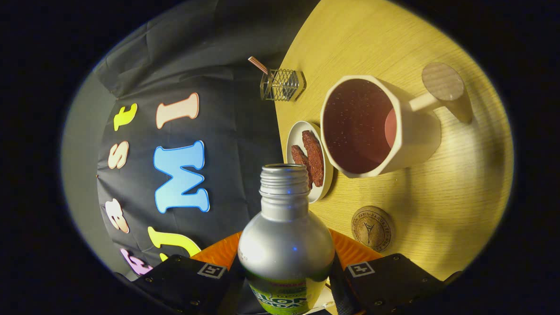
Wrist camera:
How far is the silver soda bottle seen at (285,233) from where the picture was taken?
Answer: About 78 millimetres.
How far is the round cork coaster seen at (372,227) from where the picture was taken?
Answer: About 175 millimetres.
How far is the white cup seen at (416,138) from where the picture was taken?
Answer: About 66 millimetres.
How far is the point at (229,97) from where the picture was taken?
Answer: About 691 millimetres.
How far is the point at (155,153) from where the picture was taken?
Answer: About 566 millimetres.
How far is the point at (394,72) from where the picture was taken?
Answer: About 135 millimetres.
